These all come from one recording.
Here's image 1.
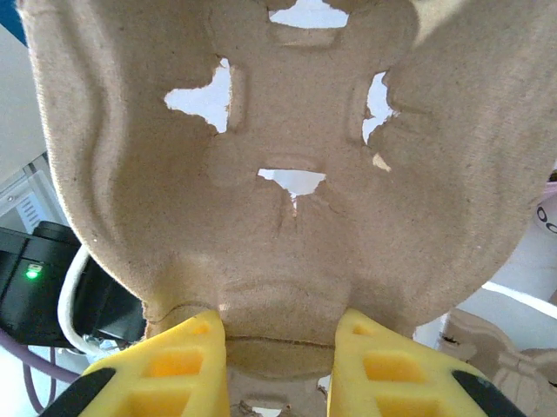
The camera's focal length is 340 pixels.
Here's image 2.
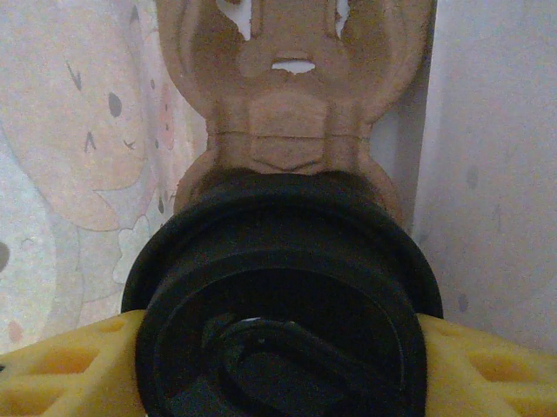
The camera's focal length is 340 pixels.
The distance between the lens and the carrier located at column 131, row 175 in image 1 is eight centimetres.
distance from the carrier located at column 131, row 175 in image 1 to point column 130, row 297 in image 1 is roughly eighteen centimetres
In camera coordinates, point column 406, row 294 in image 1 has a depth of eight centimetres.
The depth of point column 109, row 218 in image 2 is ten centimetres.
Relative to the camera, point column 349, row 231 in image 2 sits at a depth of eight centimetres.
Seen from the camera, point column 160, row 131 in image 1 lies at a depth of eight centimetres.
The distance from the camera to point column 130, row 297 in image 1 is twenty-three centimetres.
